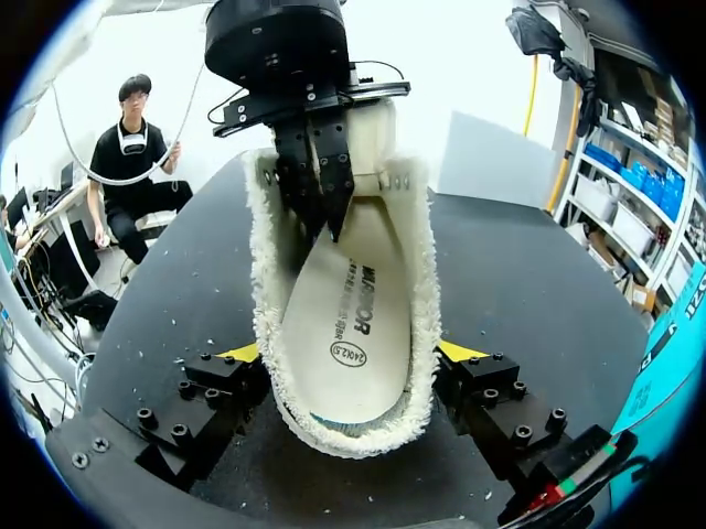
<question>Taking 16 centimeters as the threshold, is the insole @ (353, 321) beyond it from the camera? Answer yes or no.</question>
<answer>no</answer>
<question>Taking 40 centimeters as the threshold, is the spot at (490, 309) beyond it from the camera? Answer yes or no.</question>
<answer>no</answer>
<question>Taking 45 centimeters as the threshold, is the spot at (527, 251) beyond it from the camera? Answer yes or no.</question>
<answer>no</answer>
